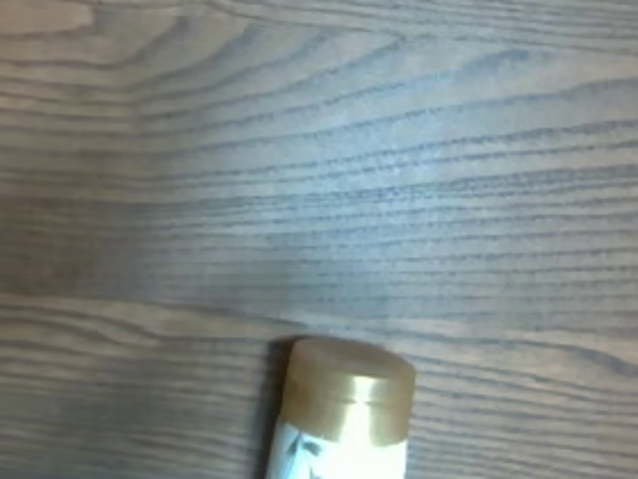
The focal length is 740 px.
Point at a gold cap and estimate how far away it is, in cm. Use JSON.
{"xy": [347, 382], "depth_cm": 26.0}
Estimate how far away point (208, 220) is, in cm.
30.8
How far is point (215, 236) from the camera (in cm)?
30.7
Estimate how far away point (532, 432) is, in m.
0.307
